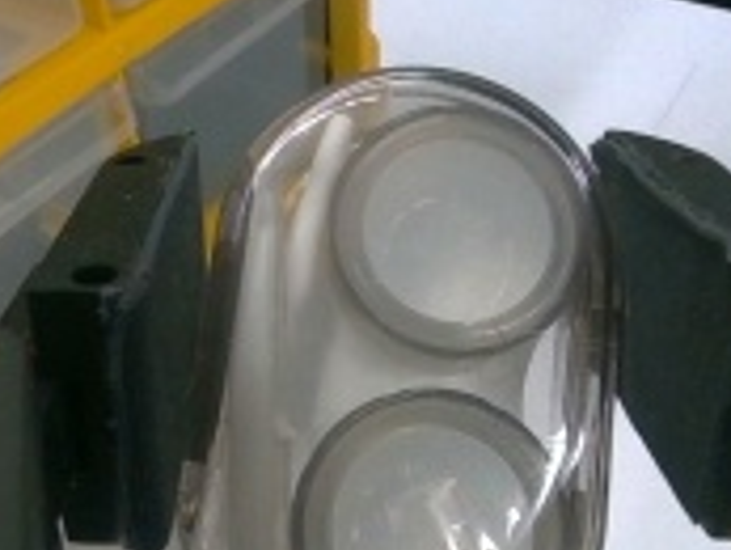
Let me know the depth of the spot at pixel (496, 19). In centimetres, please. It's roughly 50.6 centimetres from the lens.
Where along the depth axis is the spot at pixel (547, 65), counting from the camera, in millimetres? Approximately 472 millimetres.
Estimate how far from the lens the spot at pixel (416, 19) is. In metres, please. Depth: 0.506 metres.
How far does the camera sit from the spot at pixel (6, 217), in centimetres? I'd estimate 24.6 centimetres.
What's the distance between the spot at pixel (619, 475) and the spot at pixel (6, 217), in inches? Somewhere around 7.9 inches.
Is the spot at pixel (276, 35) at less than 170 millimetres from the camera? Nope.
